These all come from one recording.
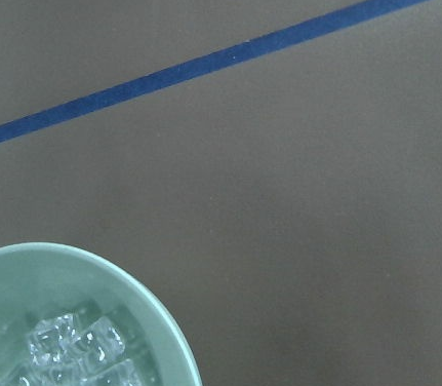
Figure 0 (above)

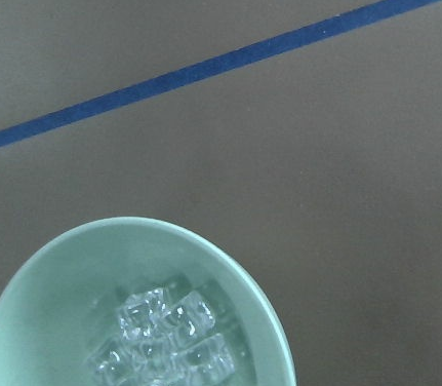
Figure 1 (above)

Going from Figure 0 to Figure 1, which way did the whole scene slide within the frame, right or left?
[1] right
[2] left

1

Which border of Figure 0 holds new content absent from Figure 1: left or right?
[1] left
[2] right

2

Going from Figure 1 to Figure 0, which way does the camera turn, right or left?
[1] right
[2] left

1

